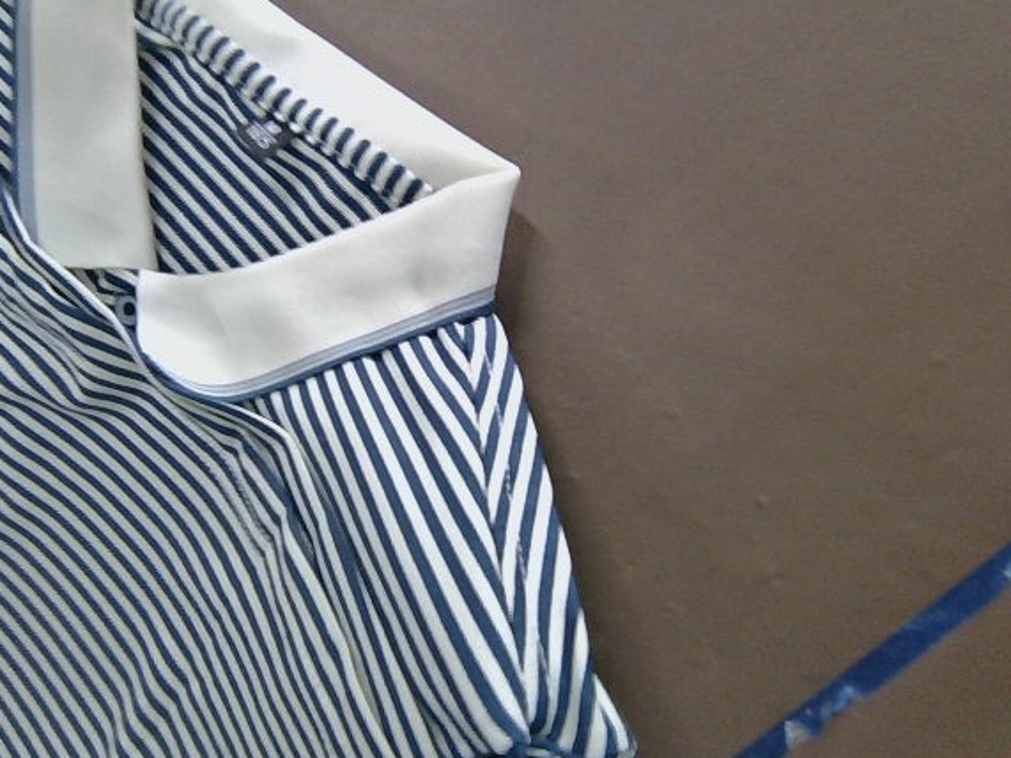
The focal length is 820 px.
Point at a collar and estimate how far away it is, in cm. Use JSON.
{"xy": [238, 330], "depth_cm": 23.6}
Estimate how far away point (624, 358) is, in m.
0.25
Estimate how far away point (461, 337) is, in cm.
22.7
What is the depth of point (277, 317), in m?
0.23
